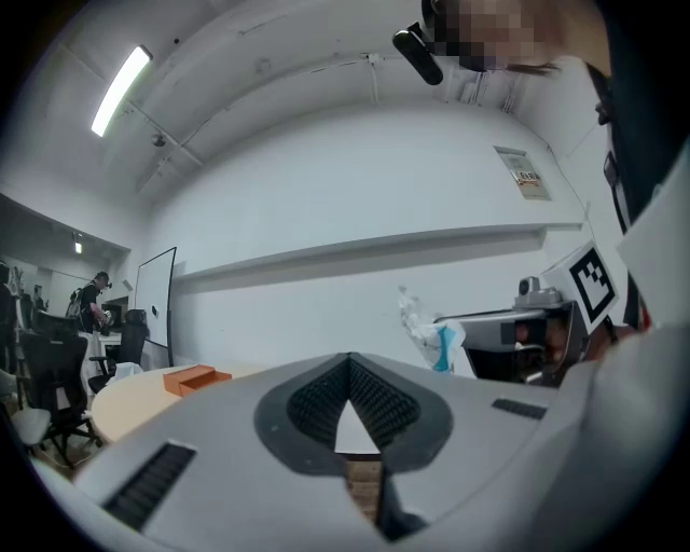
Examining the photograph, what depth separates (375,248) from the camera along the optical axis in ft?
3.255

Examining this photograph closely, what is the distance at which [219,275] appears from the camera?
4.019 feet

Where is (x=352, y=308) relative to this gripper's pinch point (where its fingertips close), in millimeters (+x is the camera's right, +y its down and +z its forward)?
(25, 147, 840)

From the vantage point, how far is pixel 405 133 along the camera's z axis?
98.1 centimetres

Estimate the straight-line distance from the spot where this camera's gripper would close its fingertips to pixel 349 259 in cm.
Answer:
91.6

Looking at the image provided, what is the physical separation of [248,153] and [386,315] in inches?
78.41

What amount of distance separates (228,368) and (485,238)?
2068mm

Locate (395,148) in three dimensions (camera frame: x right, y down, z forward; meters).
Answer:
(0.350, -0.913, 0.971)

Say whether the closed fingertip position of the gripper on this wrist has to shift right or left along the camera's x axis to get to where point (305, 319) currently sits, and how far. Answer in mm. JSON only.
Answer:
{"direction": "left", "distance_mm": 266}

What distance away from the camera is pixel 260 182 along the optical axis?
115.3 centimetres

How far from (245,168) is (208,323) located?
148.2 centimetres

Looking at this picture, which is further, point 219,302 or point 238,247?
point 219,302

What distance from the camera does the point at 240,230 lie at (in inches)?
42.38

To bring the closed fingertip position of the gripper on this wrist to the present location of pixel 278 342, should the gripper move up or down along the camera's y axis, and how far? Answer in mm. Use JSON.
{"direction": "down", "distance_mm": 398}

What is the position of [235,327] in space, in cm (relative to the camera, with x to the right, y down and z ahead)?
(-86.1, 40.7, 109.3)

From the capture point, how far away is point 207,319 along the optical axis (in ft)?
3.830

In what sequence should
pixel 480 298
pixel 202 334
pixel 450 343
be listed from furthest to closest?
1. pixel 202 334
2. pixel 480 298
3. pixel 450 343

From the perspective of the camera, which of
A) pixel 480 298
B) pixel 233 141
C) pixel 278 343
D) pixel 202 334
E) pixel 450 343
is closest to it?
pixel 450 343

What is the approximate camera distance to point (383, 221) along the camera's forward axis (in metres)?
0.878

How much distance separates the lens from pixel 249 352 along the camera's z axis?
102.9cm

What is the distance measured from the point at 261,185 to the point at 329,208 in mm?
687

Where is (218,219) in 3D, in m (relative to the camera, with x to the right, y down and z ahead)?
(-1.121, -0.489, 1.171)

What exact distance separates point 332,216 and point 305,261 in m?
0.351

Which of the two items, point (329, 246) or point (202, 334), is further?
point (202, 334)

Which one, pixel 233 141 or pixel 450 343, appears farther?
pixel 233 141

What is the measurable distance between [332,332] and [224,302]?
95.6 cm

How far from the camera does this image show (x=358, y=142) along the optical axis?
1045mm
